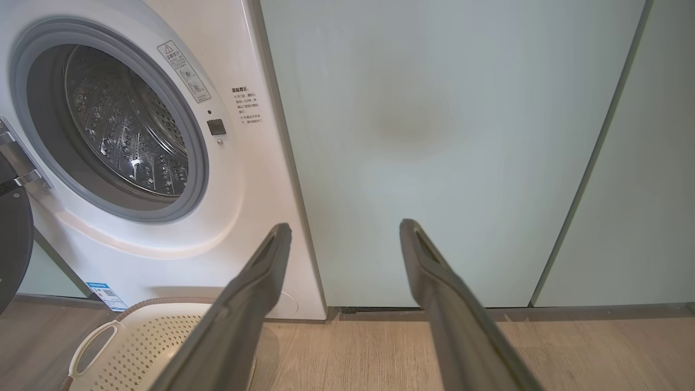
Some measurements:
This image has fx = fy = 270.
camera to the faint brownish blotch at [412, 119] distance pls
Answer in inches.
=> It's about 13.6 inches away.
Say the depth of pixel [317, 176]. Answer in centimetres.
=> About 40.1 centimetres.
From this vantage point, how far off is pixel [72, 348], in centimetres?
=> Depth: 64.3 centimetres.
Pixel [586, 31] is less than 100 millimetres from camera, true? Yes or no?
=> no
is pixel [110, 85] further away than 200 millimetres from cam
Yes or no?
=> yes
